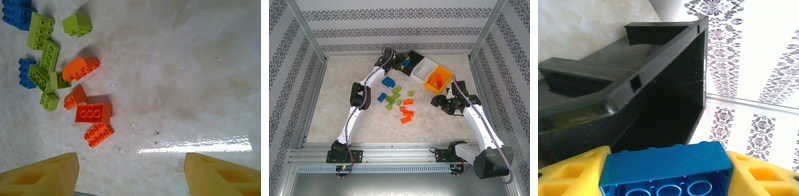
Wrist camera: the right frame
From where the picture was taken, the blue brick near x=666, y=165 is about 71 mm away.
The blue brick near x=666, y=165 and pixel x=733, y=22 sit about 216 mm from each other.
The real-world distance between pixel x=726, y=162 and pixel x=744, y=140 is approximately 569 mm.
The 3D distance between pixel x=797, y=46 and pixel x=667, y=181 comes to 270 mm.
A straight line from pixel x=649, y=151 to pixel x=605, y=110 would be 31 mm long.
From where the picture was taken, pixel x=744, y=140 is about 570 mm away.
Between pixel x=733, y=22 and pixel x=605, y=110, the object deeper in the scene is pixel x=733, y=22.
